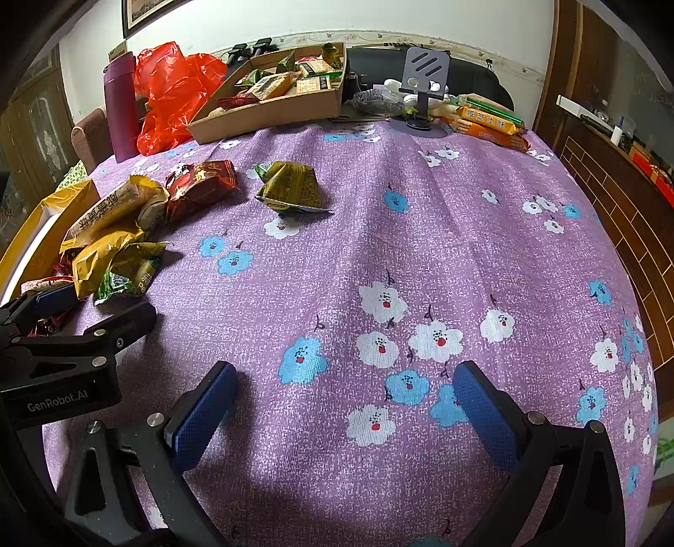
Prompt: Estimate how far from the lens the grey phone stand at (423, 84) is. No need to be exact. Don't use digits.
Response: twenty-four centimetres

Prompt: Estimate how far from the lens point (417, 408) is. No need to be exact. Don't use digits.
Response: ten centimetres

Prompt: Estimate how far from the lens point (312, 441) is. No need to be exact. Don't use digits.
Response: nine centimetres

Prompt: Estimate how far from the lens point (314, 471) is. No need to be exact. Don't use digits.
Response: nine centimetres

